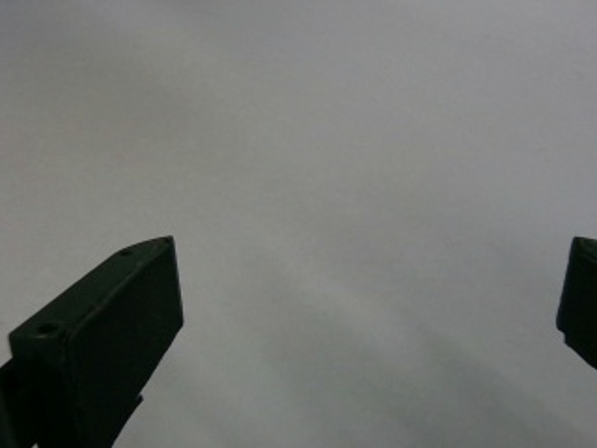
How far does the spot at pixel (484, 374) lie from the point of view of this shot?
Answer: 121 millimeters
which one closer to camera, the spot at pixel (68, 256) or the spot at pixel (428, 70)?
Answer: the spot at pixel (68, 256)
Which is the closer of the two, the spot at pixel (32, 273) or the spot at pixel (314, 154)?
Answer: the spot at pixel (32, 273)
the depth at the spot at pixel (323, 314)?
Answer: 136 millimeters
